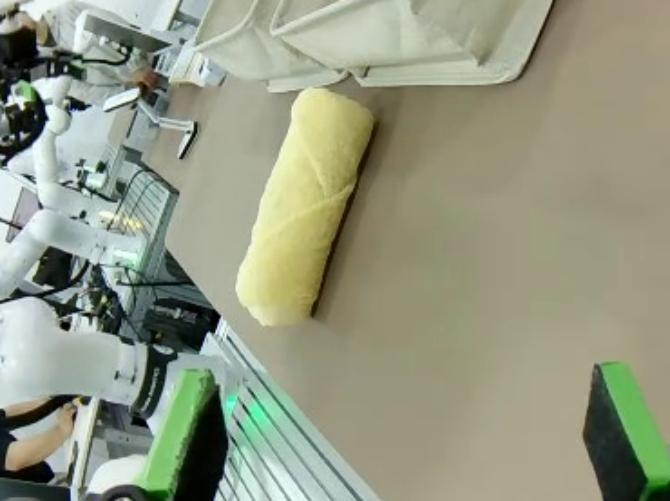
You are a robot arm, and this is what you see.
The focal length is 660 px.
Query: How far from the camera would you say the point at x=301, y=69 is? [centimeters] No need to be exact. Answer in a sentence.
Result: In this image, the depth of the point at x=301, y=69 is roughly 75cm.
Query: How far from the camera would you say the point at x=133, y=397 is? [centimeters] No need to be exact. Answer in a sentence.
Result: In this image, the depth of the point at x=133, y=397 is roughly 106cm.
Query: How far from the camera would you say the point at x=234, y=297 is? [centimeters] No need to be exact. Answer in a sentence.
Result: In this image, the depth of the point at x=234, y=297 is roughly 82cm.
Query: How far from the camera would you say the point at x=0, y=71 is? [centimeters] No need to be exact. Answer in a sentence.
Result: In this image, the depth of the point at x=0, y=71 is roughly 89cm.
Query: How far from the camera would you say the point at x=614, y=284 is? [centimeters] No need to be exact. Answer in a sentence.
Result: In this image, the depth of the point at x=614, y=284 is roughly 34cm.
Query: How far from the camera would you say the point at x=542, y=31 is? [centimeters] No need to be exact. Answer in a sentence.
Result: In this image, the depth of the point at x=542, y=31 is roughly 45cm.
